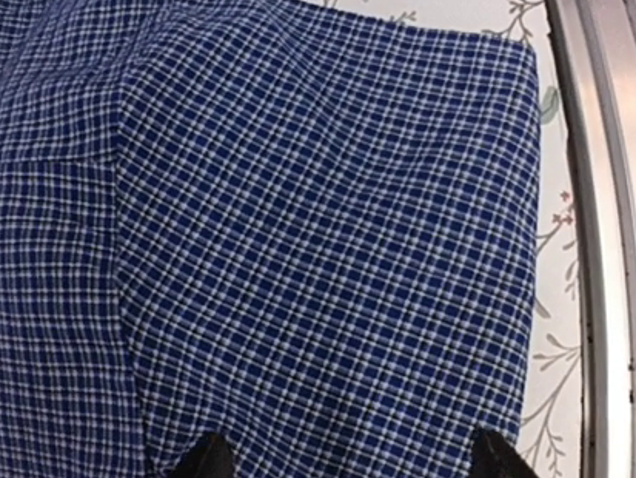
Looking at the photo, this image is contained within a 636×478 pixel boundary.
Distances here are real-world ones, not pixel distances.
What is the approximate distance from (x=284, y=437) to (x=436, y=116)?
13.0 cm

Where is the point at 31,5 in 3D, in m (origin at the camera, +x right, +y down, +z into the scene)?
(-0.155, -0.120, 0.232)

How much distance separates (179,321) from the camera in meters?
0.173

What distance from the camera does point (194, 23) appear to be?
202 millimetres

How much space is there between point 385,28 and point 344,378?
14.4 cm

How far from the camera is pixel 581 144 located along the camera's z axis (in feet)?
0.659

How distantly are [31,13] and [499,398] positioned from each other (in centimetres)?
27.9

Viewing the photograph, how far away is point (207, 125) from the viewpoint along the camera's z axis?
0.191 metres

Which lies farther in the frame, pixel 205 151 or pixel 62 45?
pixel 62 45

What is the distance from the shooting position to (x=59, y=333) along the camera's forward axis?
17.2 centimetres

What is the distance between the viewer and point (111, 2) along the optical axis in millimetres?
213

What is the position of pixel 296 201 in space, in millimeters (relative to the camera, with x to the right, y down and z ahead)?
(-8, -14, 189)

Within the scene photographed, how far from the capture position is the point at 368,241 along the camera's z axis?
18.2 cm

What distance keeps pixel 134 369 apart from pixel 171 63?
114mm

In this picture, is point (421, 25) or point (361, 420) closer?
point (361, 420)

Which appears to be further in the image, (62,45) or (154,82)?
(62,45)

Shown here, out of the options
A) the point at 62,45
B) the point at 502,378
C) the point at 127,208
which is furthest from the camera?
the point at 62,45

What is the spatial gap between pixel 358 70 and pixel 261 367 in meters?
0.125

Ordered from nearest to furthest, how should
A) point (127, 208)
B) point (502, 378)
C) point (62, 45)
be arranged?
point (502, 378) < point (127, 208) < point (62, 45)

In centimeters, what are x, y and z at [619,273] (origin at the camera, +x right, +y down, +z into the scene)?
(11.9, 1.6, 18.4)

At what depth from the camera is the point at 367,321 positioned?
0.579 ft

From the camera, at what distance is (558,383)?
0.177 metres

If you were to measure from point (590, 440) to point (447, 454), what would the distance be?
61 mm
